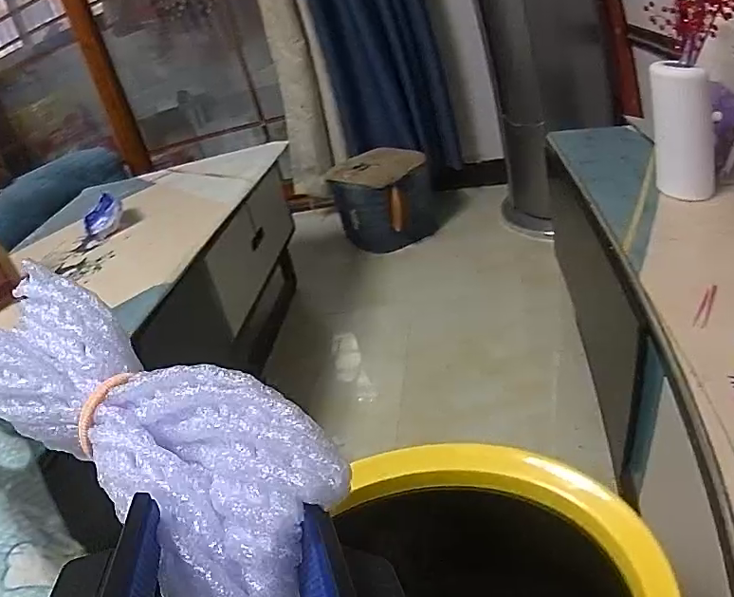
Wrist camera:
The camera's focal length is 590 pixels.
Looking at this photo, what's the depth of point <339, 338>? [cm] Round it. 143
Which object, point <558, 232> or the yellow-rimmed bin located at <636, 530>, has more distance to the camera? point <558, 232>
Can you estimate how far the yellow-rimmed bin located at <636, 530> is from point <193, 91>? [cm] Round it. 239
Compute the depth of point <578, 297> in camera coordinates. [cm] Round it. 107
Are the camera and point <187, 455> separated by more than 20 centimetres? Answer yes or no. no
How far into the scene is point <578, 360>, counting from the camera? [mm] 1199
